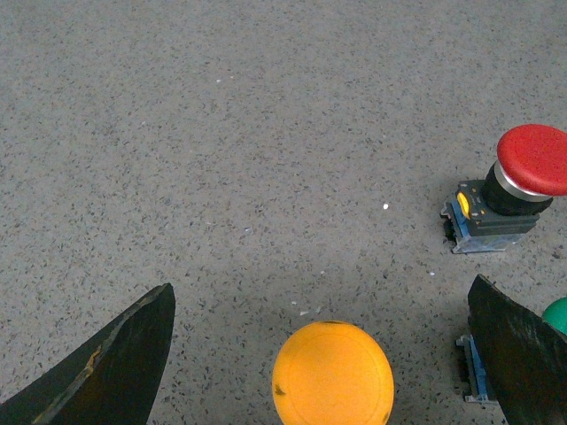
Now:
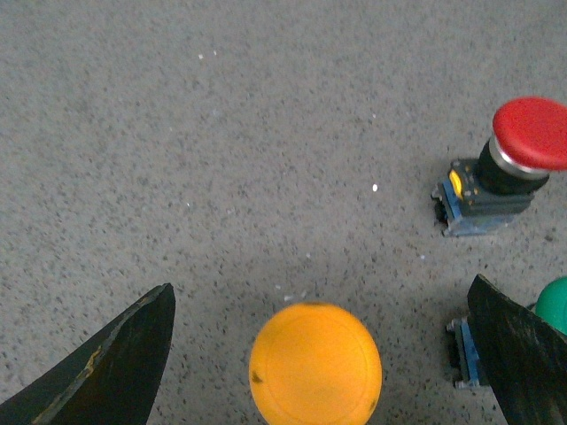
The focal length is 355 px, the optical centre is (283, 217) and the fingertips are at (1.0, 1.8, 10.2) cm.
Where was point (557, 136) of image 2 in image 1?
[560, 163]
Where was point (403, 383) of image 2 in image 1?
[414, 396]
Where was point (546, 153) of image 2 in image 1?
[549, 179]
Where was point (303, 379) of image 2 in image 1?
[322, 392]
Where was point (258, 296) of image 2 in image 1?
[275, 311]
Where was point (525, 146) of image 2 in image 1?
[529, 172]
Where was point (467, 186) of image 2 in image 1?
[474, 207]
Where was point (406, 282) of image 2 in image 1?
[416, 298]
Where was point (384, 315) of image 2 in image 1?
[396, 330]
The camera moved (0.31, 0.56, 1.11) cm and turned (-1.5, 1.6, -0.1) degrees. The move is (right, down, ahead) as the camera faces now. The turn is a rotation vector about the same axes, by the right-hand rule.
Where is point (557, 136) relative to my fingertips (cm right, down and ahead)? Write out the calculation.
Same point in image 1: (560, 163)
Lens distortion: small
With the camera's turn undone = (560, 163) rotated by (1.5, -1.6, 0.1) degrees = (546, 155)
Shift in y = 155 - 136 = 19 px
Pixels from centre = 155 - 217 = -62 px
Depth = (focal length * move down - pixels from centre * move ahead) / shift = (355 * 0.56 - (-62) * 1.11) / 19 = (198.8 - (-68.82)) / 19 = 267.62 / 19 = 14.1 cm
Right of the camera ~ 11.1 cm
Down from the camera ~ -3.3 cm
From the fingertips = (right, down, depth) - fingertips = (11.1, -3.3, 14.1) - (1.0, 1.8, 10.2) = (10.1, -5.1, 3.9) cm
Between the fingers? no
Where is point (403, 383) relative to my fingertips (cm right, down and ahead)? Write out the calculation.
Same point in image 1: (414, 396)
Lens distortion: small
With the camera's turn undone = (414, 396) rotated by (1.5, -1.6, 0.1) degrees = (401, 383)
Shift in x = 401 - 403 = -2 px, too small to triangulate
Estimated depth ~ 16.5 cm
Right of the camera = (x - centre x) * depth / focal length = (403 - 283) * 16.5 / 355 = 5.6 cm
Down from the camera = (y - centre y) * depth / focal length = (383 - 217) * 16.5 / 355 = 7.7 cm
From the fingertips = (right, down, depth) - fingertips = (5.6, 7.7, 16.5) - (1.0, 1.8, 10.2) = (4.6, 5.9, 6.3) cm
Between the fingers? no
